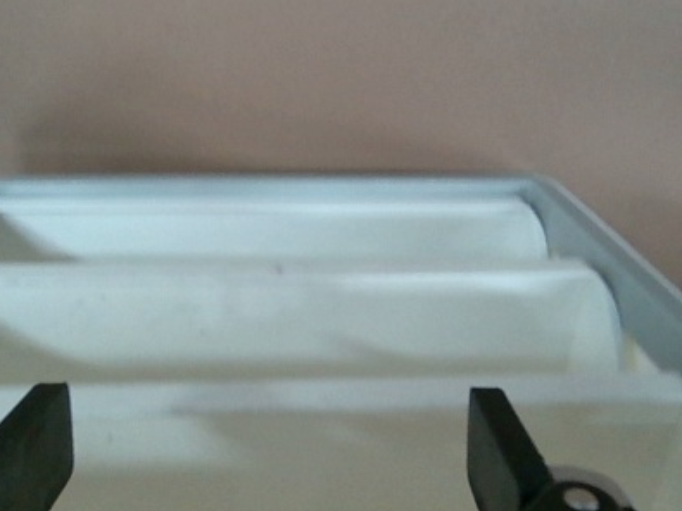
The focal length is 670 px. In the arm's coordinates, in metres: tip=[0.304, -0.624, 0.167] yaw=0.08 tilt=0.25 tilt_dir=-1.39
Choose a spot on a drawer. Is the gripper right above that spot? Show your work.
Drawer: pixel (242, 432)
Going straight down, the gripper lands at: (274, 391)
Offset right in the image ≈ -0.008 m
Offset up in the image ≈ -0.010 m
Image right, in the arm's axes = (cos(yaw), sin(yaw)) = (cos(0.08), sin(0.08)) = (0.997, 0.080)
Image up, in the arm's axes = (-sin(yaw), cos(yaw)) = (-0.080, 0.997)
Move = offset right × image right + offset up × image up = -0.008 × (0.997, 0.080) + (-0.010) × (-0.080, 0.997) = (-0.007, -0.011) m
Target = tip + move = (0.304, -0.624) + (-0.007, -0.011) = (0.297, -0.635) m
Distance to move = √((-0.007)² + (-0.011)²) = 0.013 m
Lined up (within 0.02 m)? 0.013 < 0.02, so yes
